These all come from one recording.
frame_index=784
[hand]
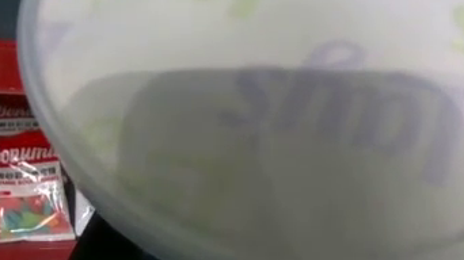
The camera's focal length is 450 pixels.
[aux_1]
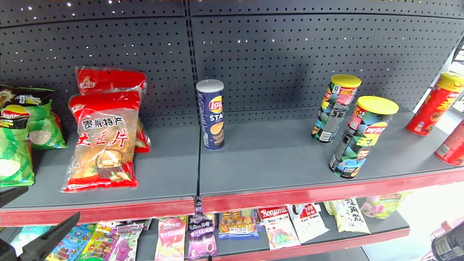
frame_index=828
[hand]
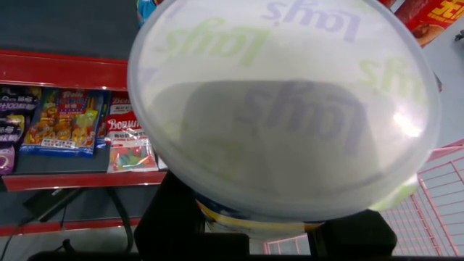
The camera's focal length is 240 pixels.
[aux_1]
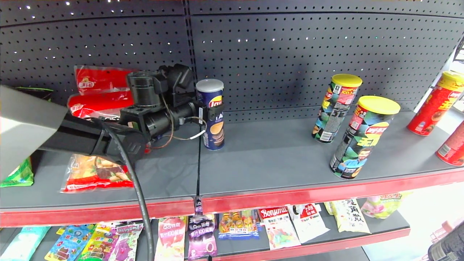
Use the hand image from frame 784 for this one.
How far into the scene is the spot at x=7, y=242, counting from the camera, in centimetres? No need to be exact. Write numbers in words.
sixty-three centimetres

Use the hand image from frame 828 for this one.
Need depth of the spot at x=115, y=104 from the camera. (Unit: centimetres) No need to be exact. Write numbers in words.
seventy-one centimetres

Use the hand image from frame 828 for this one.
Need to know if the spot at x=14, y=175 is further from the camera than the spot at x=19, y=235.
no

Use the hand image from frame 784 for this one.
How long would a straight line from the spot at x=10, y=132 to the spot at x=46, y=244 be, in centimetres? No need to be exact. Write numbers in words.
nineteen centimetres

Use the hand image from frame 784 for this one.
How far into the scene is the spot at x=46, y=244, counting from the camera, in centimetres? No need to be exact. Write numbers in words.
sixty-five centimetres

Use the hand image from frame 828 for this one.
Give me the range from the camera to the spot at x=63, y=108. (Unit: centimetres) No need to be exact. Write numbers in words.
sixty-five centimetres

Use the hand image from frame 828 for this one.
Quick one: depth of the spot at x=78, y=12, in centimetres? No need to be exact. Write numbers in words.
thirty-three centimetres

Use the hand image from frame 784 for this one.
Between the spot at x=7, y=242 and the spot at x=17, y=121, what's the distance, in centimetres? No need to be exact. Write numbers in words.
twenty centimetres

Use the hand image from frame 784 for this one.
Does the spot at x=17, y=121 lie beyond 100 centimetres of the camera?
no

